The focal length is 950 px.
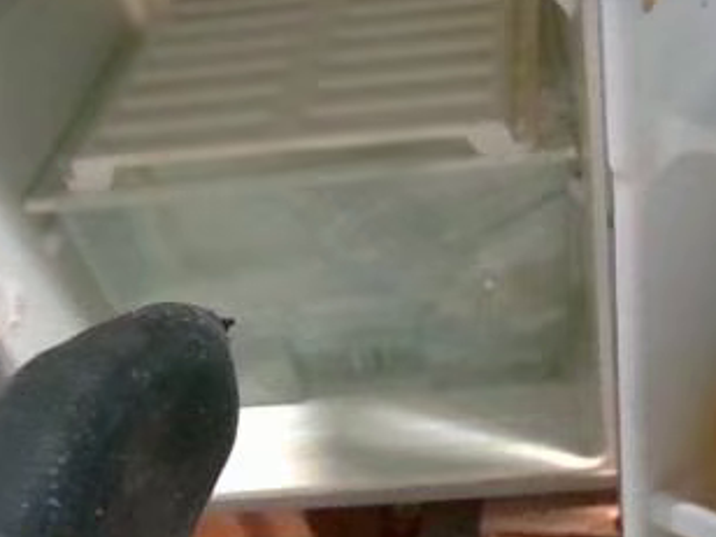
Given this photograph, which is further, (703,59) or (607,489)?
(607,489)

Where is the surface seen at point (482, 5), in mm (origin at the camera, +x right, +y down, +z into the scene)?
(91, -192, 697)

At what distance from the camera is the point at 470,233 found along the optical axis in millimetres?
646

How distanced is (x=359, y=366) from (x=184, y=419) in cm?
66.5

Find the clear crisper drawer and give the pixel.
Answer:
[340, 268]

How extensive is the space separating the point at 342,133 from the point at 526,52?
0.459 feet

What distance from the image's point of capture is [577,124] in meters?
0.585

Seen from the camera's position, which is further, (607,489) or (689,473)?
(607,489)

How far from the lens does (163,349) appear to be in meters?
0.088

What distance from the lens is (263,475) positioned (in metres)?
0.737

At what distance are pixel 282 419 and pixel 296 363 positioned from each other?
0.050 metres

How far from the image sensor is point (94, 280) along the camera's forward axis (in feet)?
2.348

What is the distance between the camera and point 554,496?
704 mm

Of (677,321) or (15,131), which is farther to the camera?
(15,131)

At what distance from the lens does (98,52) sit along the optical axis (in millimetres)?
787

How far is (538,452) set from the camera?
69.0cm

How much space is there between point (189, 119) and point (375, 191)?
13.9cm

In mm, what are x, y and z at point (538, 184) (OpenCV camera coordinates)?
(116, -54, 607)
